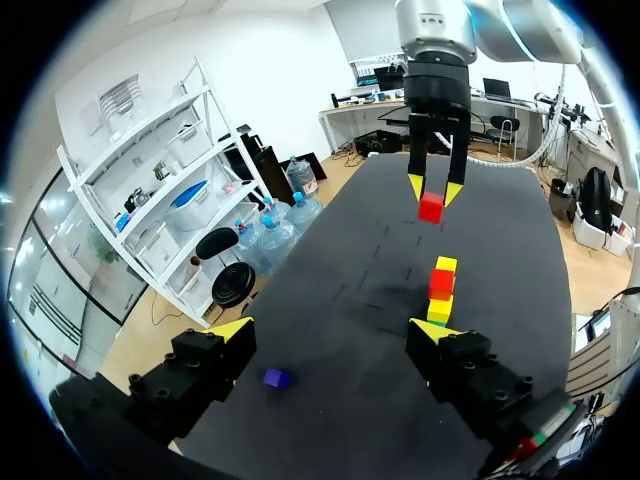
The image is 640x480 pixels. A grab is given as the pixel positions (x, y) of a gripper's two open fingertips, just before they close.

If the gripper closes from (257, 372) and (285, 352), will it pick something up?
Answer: No

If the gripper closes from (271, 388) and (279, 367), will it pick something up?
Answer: Yes

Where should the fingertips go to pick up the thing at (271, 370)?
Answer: [[268, 390], [288, 366]]

